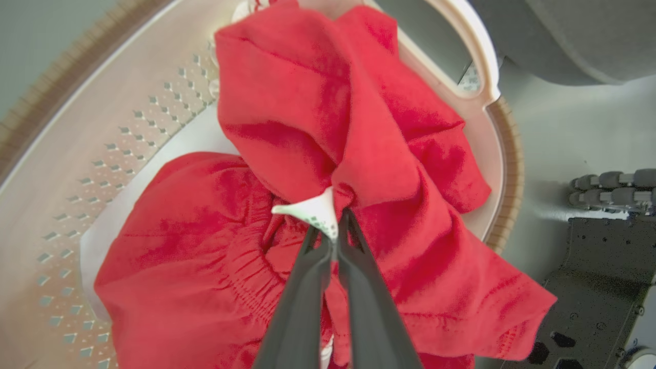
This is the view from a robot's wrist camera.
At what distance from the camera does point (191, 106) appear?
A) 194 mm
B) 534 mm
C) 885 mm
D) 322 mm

A

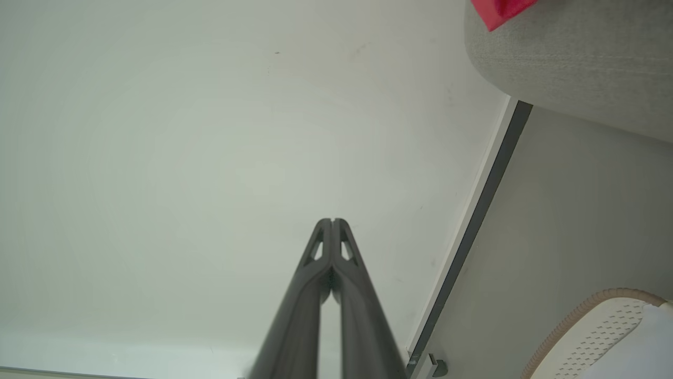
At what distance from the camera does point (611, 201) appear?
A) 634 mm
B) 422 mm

B

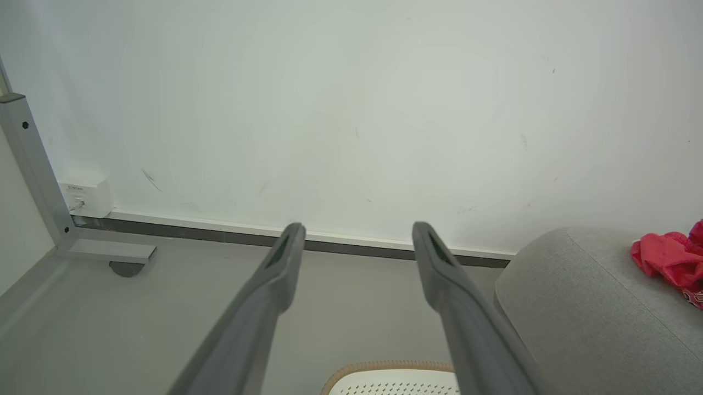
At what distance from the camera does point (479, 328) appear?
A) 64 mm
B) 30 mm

A

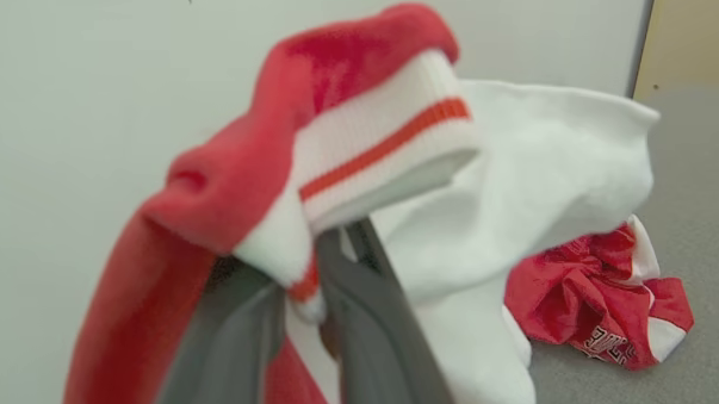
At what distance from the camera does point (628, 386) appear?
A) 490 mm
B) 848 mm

A

